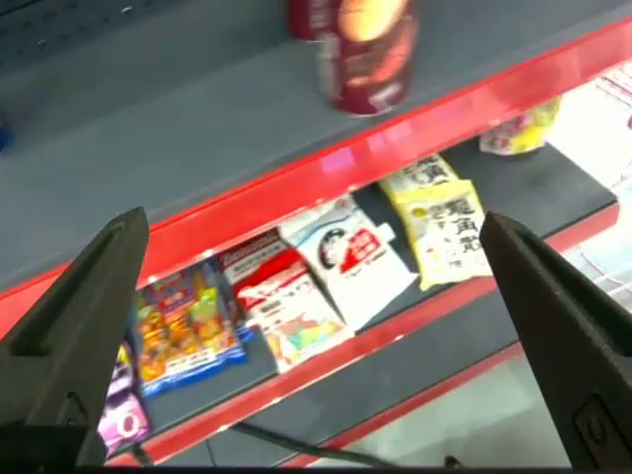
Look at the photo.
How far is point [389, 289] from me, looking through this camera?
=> ~69.1 cm
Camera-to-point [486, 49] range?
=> ~35.8 cm
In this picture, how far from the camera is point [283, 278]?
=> ~68.1 cm
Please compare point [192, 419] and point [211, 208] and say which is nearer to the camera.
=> Point [211, 208]
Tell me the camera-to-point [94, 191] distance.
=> ~32.4 cm
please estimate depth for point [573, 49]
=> ~36.6 cm
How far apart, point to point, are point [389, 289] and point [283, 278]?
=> ~16.6 cm
